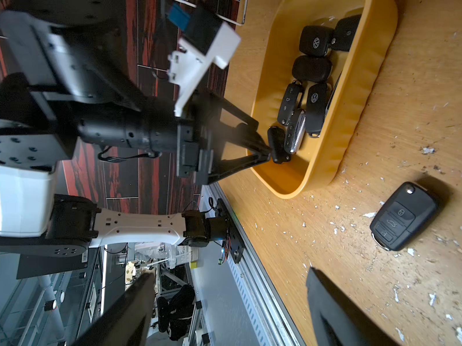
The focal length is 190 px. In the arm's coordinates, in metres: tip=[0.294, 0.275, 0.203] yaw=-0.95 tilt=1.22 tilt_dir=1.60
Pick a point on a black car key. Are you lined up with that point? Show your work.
Black car key: pixel (406, 214)
Spot straight below the gripper: (428, 241)
Error right in the picture: about -0.007 m
Error up in the picture: about 0.023 m
Picture right, in the arm's axes = (cos(yaw), sin(yaw)) = (cos(-0.95), sin(-0.95)) = (0.582, -0.813)
Picture up, in the arm's axes = (-sin(yaw), cos(yaw)) = (0.813, 0.582)
Move = error right * picture right + error up * picture up = -0.007 * (0.582, -0.813) + 0.023 * (0.813, 0.582) = (0.015, 0.019) m
New position = tip + move = (0.294, 0.275) + (0.015, 0.019) = (0.309, 0.294) m
Length of the move = sqrt(0.015^2 + 0.019^2) = 0.024 m
Lined up (within 0.02 m)? 0.024 >= 0.02, so no
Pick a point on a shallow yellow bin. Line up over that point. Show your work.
Shallow yellow bin: pixel (310, 171)
Spot straight below the gripper: (428, 241)
Error right in the picture: about -0.068 m
Error up in the picture: about 0.063 m
Picture right, in the arm's axes = (cos(yaw), sin(yaw)) = (cos(-0.95), sin(-0.95)) = (0.582, -0.813)
Picture up, in the arm's axes = (-sin(yaw), cos(yaw)) = (0.813, 0.582)
Move = error right * picture right + error up * picture up = -0.068 * (0.582, -0.813) + 0.063 * (0.813, 0.582) = (0.012, 0.092) m
New position = tip + move = (0.294, 0.275) + (0.012, 0.092) = (0.306, 0.367) m
Length of the move = sqrt(0.012^2 + 0.092^2) = 0.093 m
Lined up to begin with (within 0.02 m)? 0.093 >= 0.02, so no
